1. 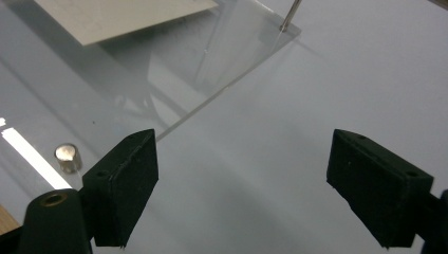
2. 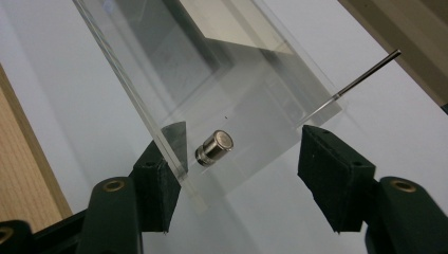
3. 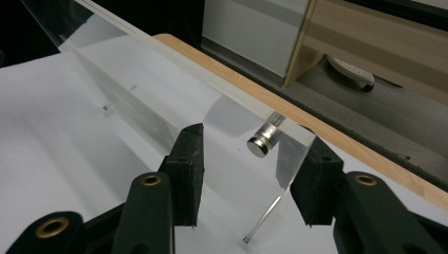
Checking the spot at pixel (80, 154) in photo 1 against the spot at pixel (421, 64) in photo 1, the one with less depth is the spot at pixel (80, 154) in photo 1.
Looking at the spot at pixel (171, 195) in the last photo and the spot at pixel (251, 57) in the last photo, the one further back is the spot at pixel (251, 57) in the last photo.
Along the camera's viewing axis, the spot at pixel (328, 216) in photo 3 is 78mm out.
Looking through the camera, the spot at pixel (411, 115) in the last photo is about 1509mm away.
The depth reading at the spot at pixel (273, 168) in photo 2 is 165mm.
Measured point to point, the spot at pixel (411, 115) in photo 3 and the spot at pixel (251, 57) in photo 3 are 1128mm apart.
